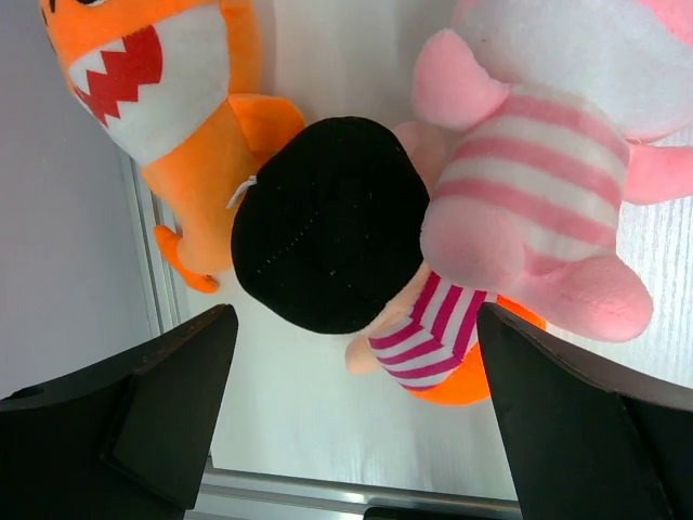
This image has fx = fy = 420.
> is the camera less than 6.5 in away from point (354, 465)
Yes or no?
no
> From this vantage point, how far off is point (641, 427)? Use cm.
6.2 cm
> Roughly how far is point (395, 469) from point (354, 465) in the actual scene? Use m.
0.031 m
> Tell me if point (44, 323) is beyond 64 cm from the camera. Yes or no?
no
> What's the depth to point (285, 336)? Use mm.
309 mm
